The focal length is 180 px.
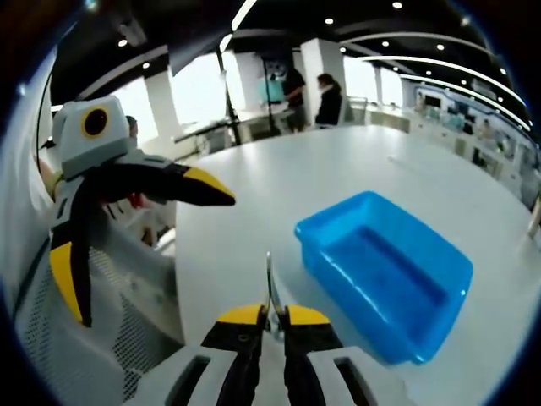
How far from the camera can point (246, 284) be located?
0.187 m

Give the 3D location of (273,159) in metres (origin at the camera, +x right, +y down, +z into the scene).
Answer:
(0.003, -0.164, 0.493)

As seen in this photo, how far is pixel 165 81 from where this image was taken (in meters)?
2.482

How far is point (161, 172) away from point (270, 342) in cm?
17.6

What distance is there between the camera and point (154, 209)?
78.6 centimetres

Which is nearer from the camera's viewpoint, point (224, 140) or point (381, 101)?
point (224, 140)

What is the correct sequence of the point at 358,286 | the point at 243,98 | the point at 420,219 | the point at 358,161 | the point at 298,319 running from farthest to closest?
the point at 243,98, the point at 358,161, the point at 420,219, the point at 358,286, the point at 298,319

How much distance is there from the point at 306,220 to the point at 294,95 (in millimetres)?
2525

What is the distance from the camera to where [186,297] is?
178 millimetres

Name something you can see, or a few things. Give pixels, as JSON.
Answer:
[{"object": "thin metal tweezers", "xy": [272, 288]}]

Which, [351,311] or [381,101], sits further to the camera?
[381,101]

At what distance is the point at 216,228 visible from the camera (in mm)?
273

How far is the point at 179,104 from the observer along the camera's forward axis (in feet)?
9.487

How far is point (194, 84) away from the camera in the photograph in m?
2.751

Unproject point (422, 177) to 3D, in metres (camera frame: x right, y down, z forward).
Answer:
(0.378, -0.100, 0.327)

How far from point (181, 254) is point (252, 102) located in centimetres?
414.0

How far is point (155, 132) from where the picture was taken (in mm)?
3014

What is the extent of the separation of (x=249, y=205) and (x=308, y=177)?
5.77 inches
